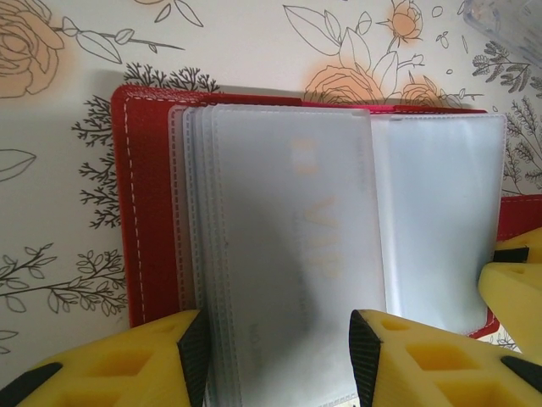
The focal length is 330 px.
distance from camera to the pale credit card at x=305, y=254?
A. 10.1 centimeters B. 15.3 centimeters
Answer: A. 10.1 centimeters
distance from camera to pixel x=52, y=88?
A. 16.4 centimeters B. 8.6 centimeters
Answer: B. 8.6 centimeters
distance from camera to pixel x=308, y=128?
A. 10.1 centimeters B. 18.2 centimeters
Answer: A. 10.1 centimeters
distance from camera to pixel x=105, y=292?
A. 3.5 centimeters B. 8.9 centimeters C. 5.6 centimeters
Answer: B. 8.9 centimeters
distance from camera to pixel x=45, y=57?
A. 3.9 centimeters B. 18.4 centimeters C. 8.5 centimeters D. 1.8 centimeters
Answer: C. 8.5 centimeters
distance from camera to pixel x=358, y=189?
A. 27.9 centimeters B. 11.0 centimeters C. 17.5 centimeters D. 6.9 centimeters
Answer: B. 11.0 centimeters
